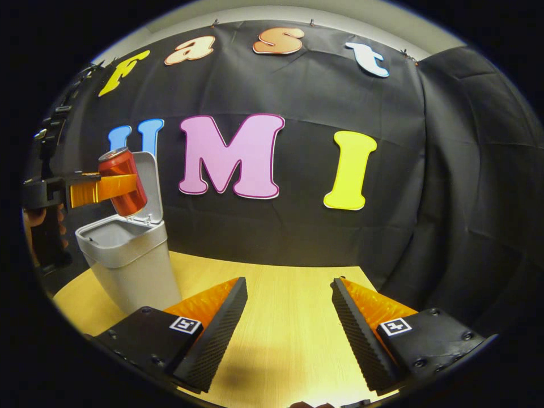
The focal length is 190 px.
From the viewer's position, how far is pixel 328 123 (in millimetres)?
501

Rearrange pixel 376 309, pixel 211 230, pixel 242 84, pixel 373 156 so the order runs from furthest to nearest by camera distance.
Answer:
pixel 211 230, pixel 373 156, pixel 242 84, pixel 376 309

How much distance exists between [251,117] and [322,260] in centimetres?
63.7

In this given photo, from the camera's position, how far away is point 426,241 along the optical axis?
1.672ft

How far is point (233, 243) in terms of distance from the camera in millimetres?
643

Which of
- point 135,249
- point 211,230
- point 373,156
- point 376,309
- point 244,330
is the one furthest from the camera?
point 211,230

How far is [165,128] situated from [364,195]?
743 millimetres

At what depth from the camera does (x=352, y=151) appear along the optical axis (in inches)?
20.57

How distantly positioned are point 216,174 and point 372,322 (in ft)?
1.83

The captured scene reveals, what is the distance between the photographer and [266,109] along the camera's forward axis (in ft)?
1.61

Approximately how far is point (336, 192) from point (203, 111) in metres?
0.54

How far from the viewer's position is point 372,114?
1.599ft

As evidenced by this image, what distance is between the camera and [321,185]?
557mm

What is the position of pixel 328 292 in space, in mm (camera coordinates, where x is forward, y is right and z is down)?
(527, 191, 342)

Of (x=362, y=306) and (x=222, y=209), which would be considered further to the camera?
(x=222, y=209)

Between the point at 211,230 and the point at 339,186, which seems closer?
the point at 339,186

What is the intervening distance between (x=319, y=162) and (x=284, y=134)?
15.0 centimetres

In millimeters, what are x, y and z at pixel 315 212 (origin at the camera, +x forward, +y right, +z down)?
(587, 146, 31)

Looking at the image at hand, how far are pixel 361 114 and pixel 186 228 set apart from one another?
78.1 cm

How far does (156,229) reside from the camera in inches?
12.81

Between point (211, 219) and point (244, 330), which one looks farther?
point (211, 219)

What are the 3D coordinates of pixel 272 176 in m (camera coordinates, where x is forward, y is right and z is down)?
(0.547, 0.002, -0.095)

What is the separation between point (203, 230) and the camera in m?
0.62
